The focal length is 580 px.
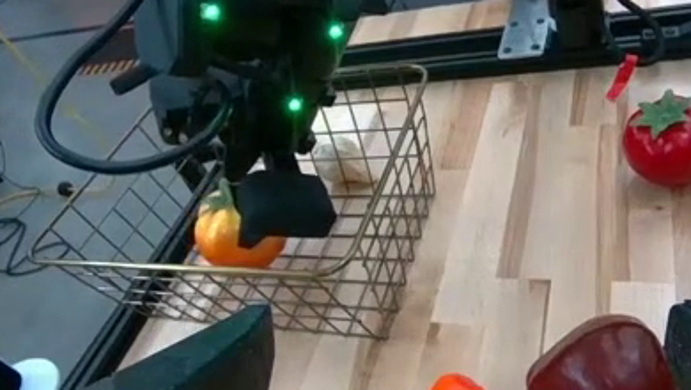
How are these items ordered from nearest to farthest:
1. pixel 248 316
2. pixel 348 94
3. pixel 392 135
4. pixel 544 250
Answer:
pixel 248 316, pixel 544 250, pixel 392 135, pixel 348 94

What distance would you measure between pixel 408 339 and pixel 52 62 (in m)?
4.039

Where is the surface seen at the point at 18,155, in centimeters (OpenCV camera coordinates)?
(-160.7, -19.0, 308.7)

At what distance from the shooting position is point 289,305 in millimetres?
497

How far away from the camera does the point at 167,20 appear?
12.61 inches

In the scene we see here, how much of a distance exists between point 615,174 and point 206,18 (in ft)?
1.140

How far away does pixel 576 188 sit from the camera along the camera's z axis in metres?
0.474

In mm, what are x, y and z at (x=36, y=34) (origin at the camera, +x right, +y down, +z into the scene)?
(-2160, -1123, 4424)

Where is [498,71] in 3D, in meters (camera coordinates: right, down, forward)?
(0.171, -0.136, 0.629)

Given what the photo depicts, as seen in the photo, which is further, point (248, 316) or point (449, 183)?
point (449, 183)

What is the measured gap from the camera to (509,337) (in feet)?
1.300

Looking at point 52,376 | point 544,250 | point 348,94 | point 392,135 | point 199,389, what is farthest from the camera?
point 52,376

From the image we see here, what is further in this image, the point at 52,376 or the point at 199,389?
the point at 52,376

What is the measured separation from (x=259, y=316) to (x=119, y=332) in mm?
477

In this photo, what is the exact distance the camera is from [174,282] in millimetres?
569

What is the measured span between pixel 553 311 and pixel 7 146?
11.100ft

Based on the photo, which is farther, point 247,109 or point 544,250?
point 544,250

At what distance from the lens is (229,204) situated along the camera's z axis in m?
0.488

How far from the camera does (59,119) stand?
322.7 cm

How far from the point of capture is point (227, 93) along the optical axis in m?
0.379

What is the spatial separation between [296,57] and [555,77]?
1.117 feet

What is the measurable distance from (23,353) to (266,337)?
2.166 m

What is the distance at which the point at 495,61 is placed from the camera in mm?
623
